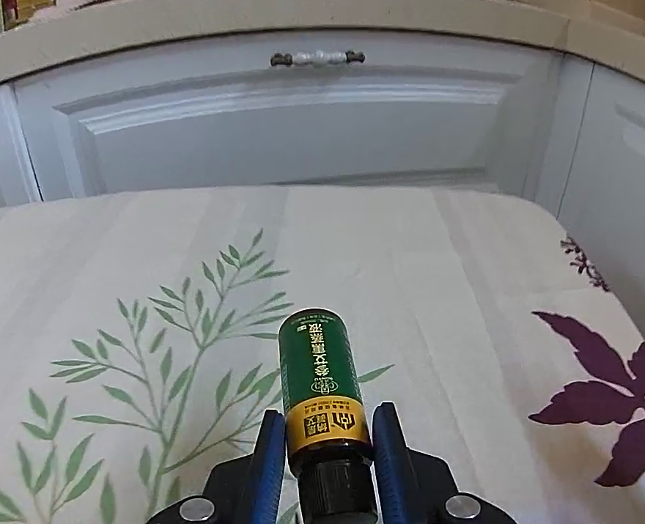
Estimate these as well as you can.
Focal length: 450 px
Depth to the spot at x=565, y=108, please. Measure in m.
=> 0.635 m
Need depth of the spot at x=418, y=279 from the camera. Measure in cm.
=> 27.0 cm
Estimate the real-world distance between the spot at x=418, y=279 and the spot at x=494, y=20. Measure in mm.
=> 477 mm
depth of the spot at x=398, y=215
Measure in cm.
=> 33.7 cm
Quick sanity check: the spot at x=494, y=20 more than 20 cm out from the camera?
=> yep
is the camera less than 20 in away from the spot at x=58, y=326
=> yep
